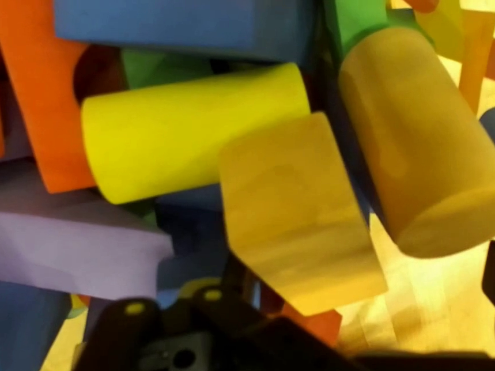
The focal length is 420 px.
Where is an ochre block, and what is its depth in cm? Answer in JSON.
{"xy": [294, 196], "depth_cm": 12.3}
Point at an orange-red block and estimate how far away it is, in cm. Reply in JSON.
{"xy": [48, 115], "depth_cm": 15.6}
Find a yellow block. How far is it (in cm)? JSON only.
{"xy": [189, 133], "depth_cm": 13.7}
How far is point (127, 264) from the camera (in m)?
0.17
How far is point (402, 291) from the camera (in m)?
0.37
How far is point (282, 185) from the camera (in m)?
0.13
